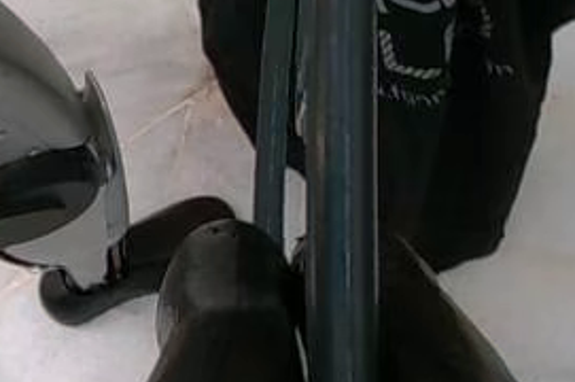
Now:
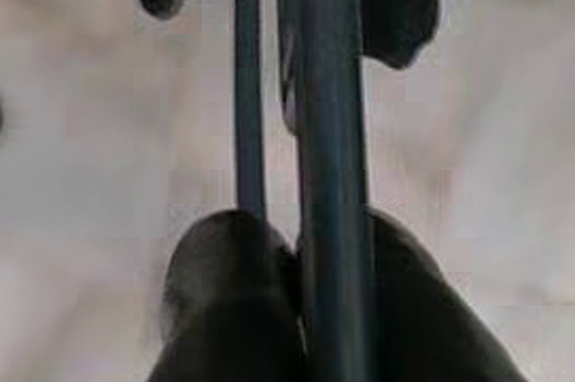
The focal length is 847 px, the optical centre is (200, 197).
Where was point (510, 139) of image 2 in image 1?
out of view
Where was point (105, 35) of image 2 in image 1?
hidden
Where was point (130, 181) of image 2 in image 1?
hidden
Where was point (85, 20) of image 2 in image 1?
hidden
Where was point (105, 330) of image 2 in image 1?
out of view
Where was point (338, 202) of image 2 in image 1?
on the gripper
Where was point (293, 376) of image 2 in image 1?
on the gripper
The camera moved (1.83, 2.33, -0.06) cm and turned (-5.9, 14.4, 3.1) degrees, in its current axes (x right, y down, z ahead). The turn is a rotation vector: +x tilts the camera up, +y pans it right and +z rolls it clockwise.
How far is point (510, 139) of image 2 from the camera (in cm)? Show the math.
Match in image 1: out of view, so can't triangulate
Depth ~ 75.2 cm
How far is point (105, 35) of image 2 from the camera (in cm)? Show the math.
Match in image 1: hidden, so can't triangulate
Depth ~ 75.6 cm
